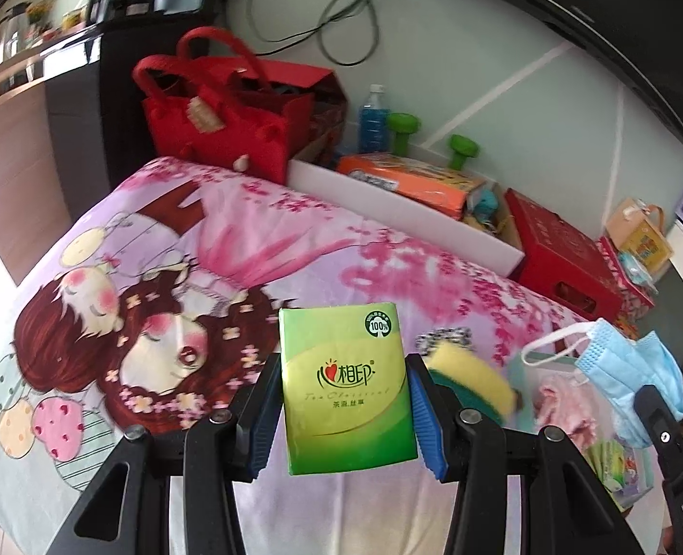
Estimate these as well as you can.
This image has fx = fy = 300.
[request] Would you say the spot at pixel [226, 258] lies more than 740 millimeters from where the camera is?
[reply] No
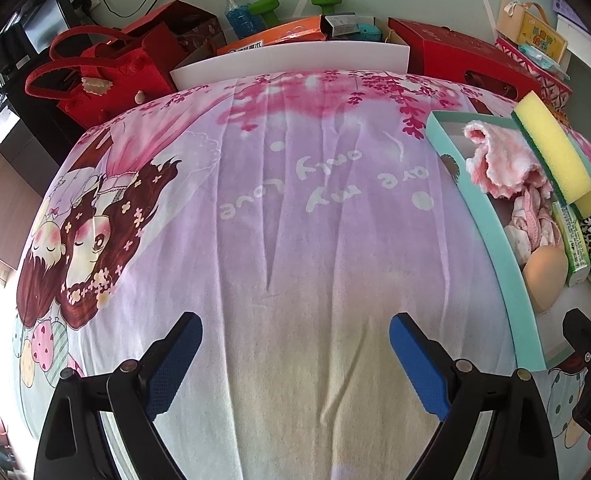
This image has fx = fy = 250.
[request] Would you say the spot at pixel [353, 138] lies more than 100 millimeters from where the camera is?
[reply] Yes
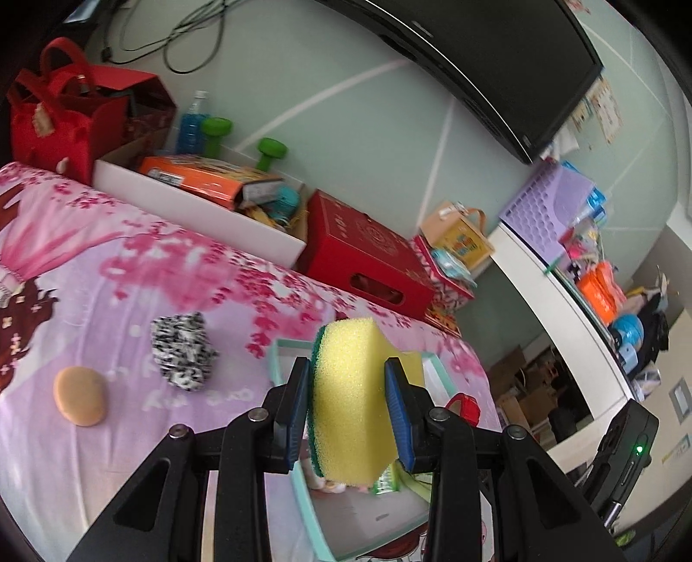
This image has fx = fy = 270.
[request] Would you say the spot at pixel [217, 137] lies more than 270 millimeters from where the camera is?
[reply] Yes
